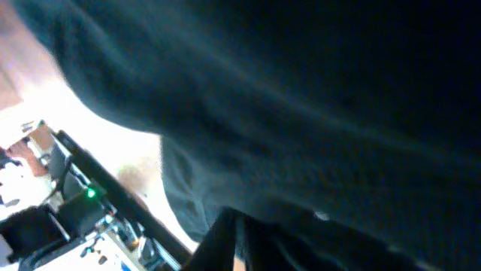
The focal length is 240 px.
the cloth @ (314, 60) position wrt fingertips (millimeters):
right by 23 / up by 61 / forward by 2
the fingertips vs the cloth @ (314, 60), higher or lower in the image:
lower
